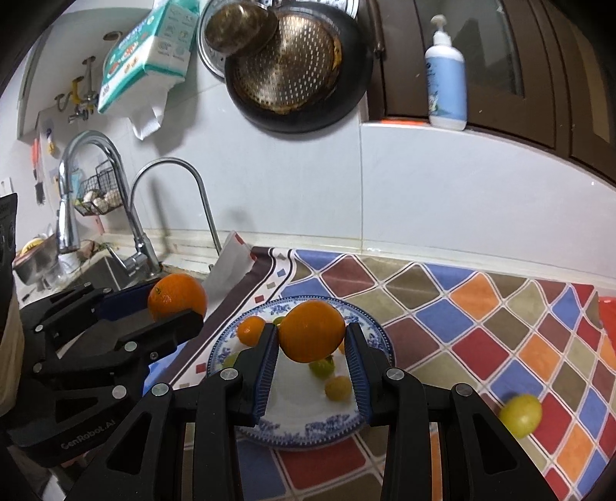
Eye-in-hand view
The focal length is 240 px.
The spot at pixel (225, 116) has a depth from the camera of 34 centimeters.
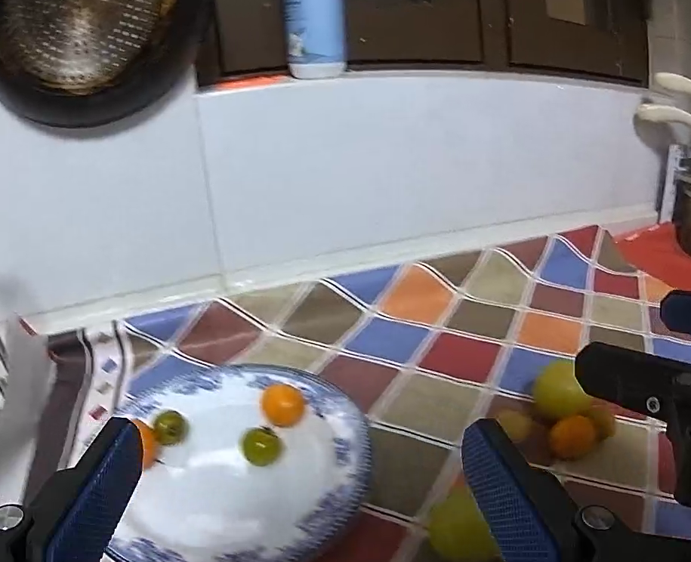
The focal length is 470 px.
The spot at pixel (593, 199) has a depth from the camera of 63 centimeters.
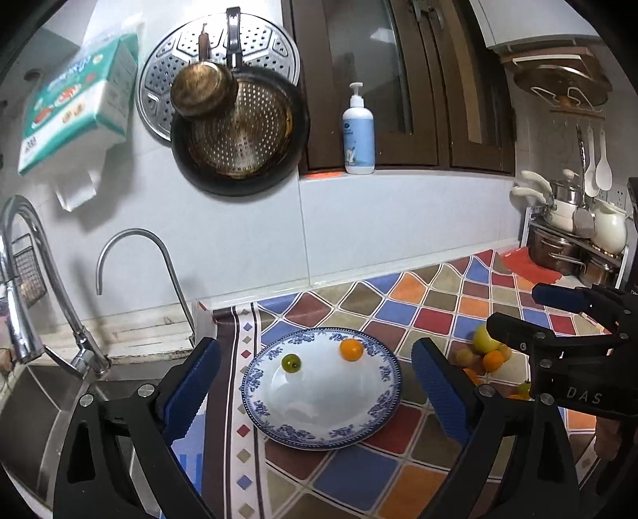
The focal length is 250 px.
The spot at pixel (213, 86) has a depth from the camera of 23 centimeters.
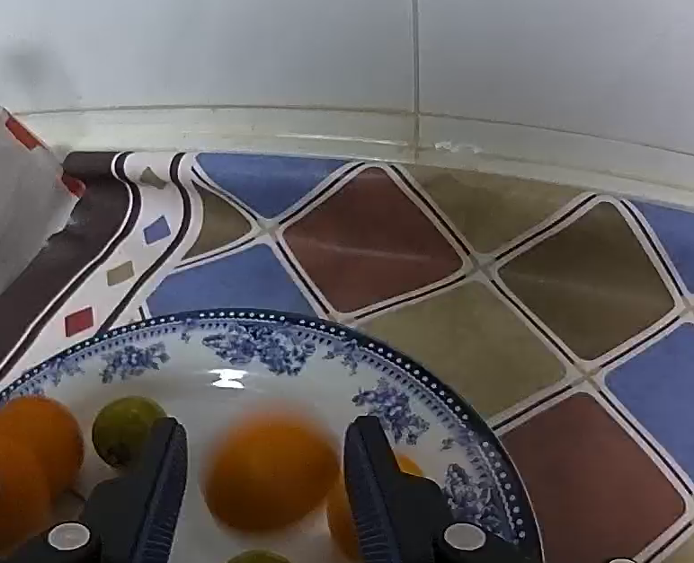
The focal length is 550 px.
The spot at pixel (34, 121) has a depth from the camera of 32 centimeters.
